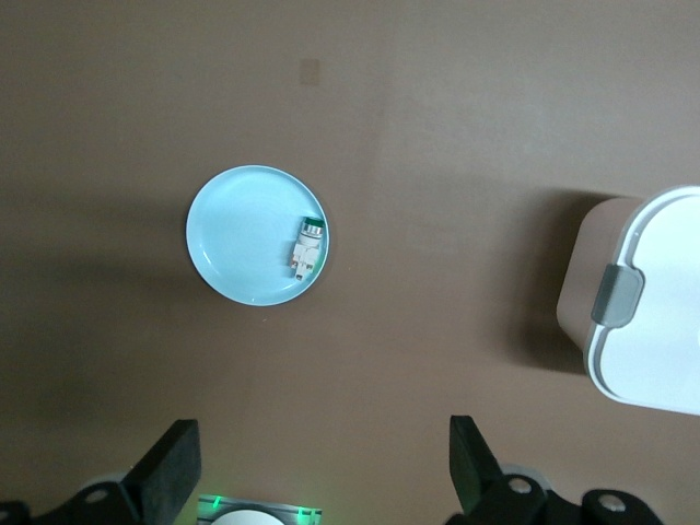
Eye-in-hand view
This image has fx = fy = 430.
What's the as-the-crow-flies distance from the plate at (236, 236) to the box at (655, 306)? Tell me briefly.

I'd say 49.1 cm.

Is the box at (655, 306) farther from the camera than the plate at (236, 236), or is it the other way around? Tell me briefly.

The farther one is the plate.

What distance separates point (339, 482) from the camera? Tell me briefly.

The camera is 66.3 cm from point (339, 482).

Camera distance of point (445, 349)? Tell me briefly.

Point (445, 349) sits about 60.7 cm away.

